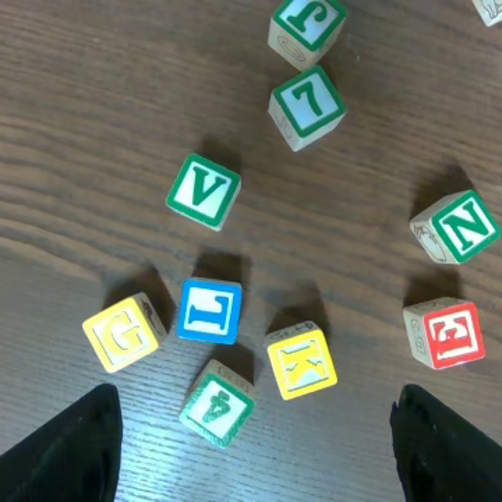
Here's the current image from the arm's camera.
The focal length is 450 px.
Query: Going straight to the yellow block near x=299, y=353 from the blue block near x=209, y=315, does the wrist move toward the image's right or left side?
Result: Right.
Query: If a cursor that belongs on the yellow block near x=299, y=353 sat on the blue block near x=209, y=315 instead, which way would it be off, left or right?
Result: Left.
